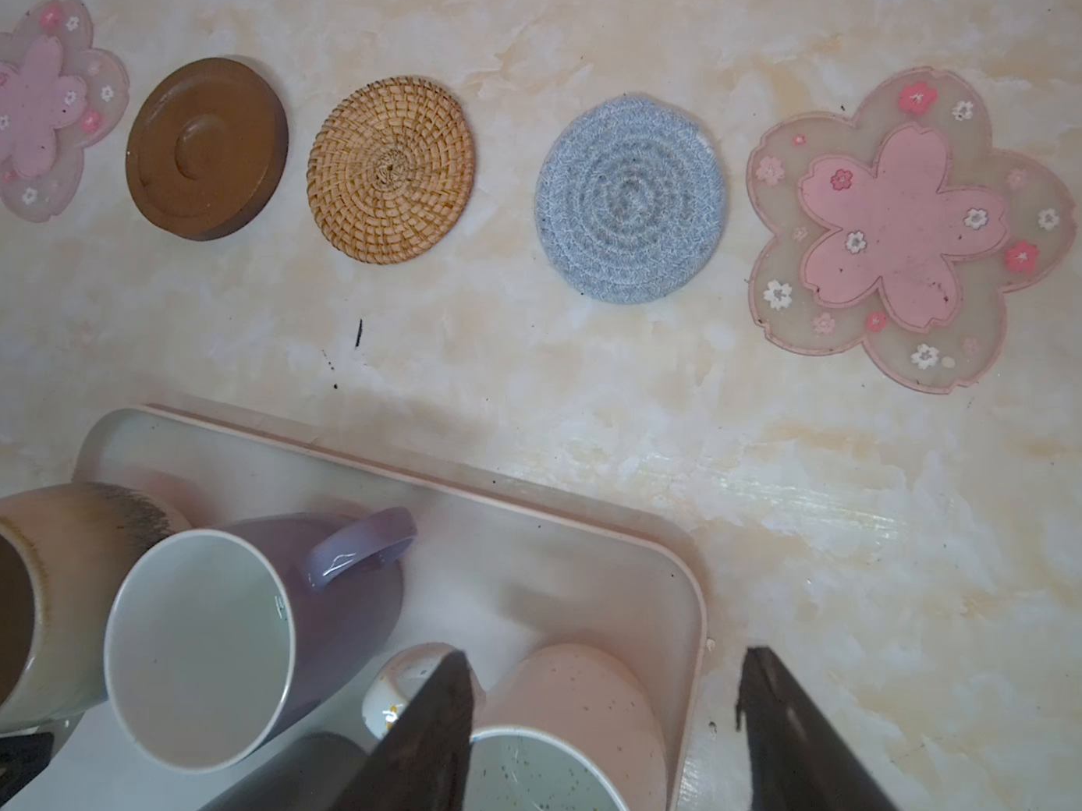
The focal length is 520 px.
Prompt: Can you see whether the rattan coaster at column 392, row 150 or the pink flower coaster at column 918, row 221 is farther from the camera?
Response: The rattan coaster.

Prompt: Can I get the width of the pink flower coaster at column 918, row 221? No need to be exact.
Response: 14 cm.

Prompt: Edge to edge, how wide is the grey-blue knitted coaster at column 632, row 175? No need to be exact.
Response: 11 cm.

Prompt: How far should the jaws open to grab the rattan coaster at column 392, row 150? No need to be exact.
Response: 11 cm.

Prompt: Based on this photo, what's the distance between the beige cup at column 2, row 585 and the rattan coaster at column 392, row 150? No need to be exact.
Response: 26 cm.

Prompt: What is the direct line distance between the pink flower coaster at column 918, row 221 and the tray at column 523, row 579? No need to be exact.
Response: 26 cm.

